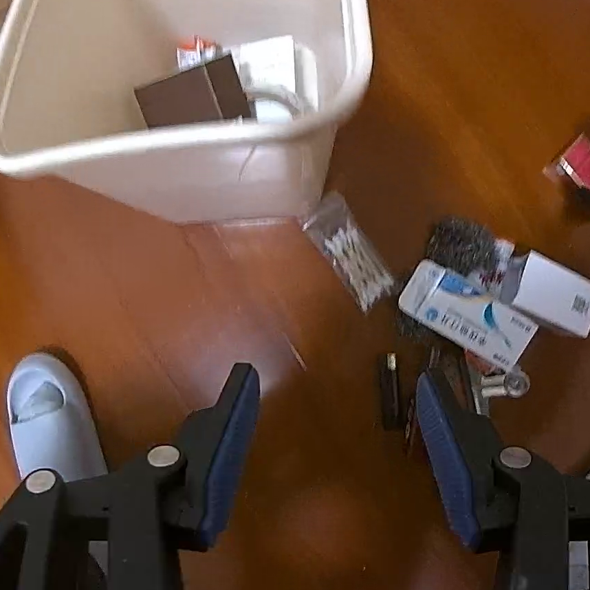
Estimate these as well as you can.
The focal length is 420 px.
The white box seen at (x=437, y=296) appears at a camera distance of 37 cm.
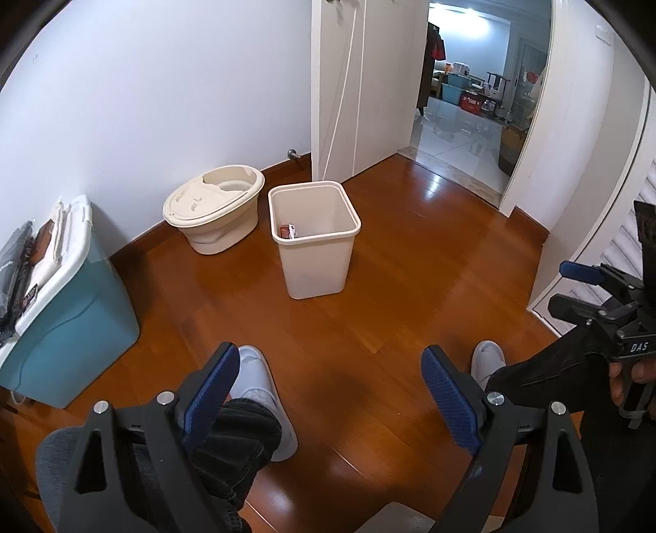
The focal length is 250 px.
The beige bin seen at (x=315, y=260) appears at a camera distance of 60 cm.
